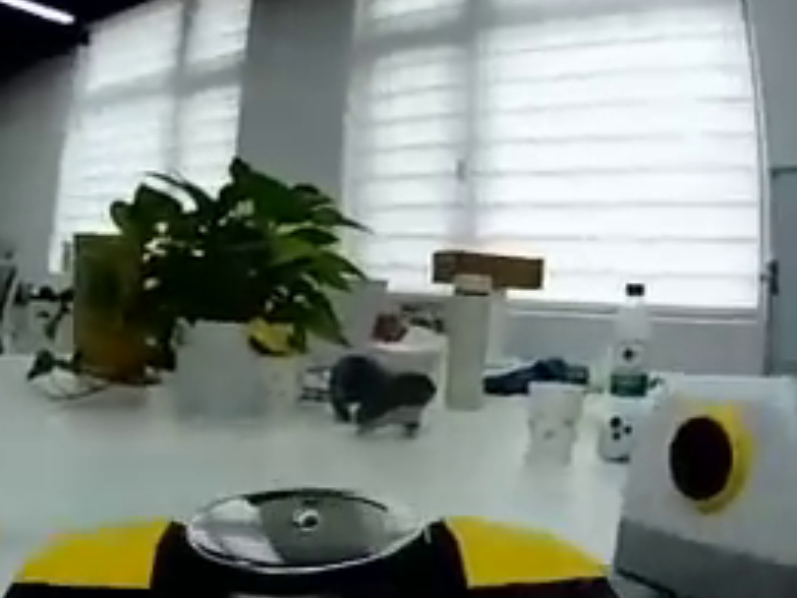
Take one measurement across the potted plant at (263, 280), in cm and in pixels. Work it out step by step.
True span ≈ 31.1 cm
Opposite edges: (137, 311), (348, 261)
Apparent span = √((348 − 137)² + (311 − 261)²) = 217 px
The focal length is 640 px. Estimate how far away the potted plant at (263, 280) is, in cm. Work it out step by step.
Distance from the camera = focal length × true span / apparent span = 640 × 31.1 / 217 = 91.7 cm
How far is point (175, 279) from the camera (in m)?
0.905
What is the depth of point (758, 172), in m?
1.792
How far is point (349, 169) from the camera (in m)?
2.773
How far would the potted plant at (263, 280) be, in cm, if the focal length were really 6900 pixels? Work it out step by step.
Distance from the camera = focal length × true span / apparent span = 6900 × 31.1 / 217 = 988.9 cm
